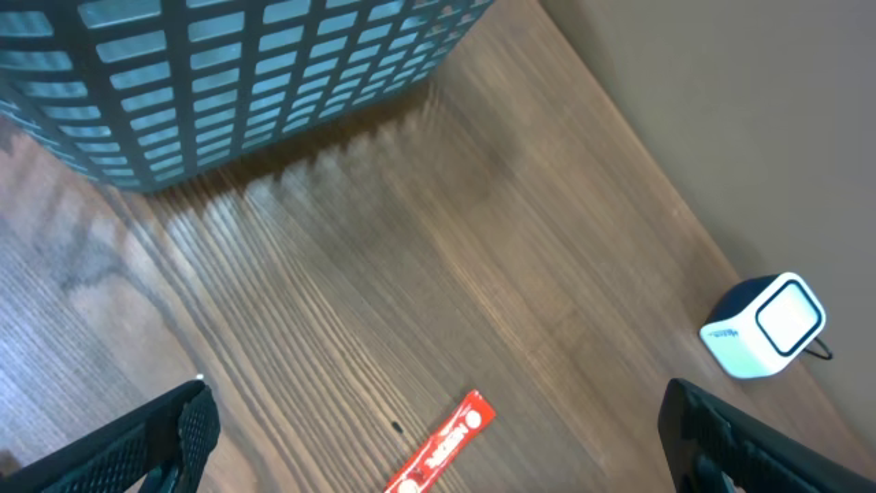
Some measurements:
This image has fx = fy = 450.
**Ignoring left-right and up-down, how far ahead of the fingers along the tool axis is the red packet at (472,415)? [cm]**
That'd be 23.4 cm.

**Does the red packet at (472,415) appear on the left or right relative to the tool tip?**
Right.

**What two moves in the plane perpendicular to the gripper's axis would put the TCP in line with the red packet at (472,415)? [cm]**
It's 3.2 cm right and 25.4 cm down.

